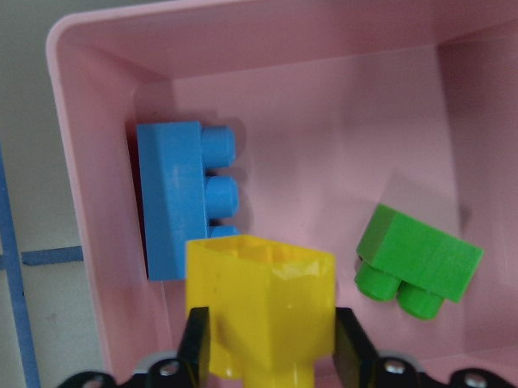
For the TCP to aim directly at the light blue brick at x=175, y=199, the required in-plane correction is five centimetres left and four centimetres up.
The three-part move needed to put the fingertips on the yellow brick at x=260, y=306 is one centimetre left, two centimetres up and three centimetres back.
